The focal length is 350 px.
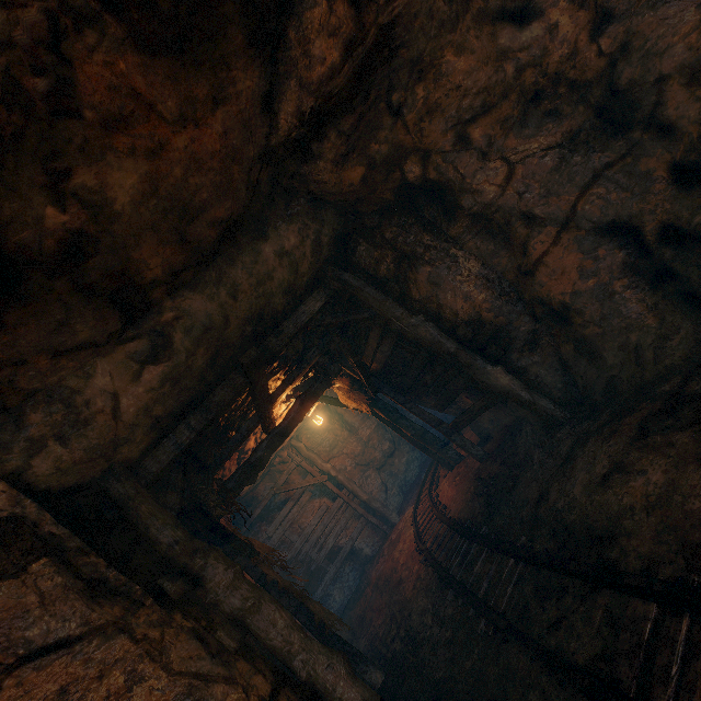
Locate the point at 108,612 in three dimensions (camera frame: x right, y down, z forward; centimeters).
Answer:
(-211, 229, 306)

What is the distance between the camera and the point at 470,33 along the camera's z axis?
12.9 ft

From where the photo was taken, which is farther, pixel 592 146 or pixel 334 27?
pixel 592 146

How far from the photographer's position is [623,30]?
3.86 m

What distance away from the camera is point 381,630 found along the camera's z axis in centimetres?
704

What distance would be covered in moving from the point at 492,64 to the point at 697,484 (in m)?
4.67

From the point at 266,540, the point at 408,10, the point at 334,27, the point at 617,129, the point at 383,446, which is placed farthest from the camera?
the point at 383,446

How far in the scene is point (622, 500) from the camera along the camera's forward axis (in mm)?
3016

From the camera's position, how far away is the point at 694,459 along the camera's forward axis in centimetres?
268

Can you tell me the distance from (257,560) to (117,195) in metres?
5.89

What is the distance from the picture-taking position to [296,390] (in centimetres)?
879

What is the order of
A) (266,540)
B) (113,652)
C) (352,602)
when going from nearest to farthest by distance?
(113,652), (352,602), (266,540)

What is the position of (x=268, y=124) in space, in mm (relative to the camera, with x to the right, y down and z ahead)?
(-891, -2470, 3828)

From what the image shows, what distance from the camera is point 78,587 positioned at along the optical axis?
10.2 feet

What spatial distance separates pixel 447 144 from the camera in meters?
4.71

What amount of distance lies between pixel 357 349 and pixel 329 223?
3.26m

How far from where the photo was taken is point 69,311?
10.4ft

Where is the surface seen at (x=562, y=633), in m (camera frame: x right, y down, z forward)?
(1.70, 2.27, 2.81)

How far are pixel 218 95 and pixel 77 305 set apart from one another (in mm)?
2268

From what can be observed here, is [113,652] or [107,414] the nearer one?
[113,652]

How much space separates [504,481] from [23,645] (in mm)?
6048

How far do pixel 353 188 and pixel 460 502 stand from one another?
597 cm

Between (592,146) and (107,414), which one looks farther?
(592,146)
